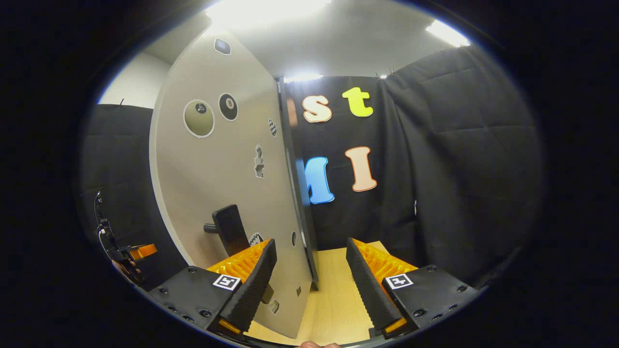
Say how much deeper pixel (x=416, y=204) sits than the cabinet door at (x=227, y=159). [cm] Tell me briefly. It's 62.7 cm farther away.
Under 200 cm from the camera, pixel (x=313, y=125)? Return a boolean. True
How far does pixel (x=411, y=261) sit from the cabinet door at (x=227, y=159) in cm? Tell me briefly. That's roughly 121.1 cm.
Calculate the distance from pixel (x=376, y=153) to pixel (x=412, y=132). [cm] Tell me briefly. That's roughly 29.4 cm.
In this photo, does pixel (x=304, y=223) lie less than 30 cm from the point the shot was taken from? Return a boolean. False
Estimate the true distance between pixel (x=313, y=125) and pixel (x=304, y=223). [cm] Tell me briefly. Estimated: 72.1 cm.
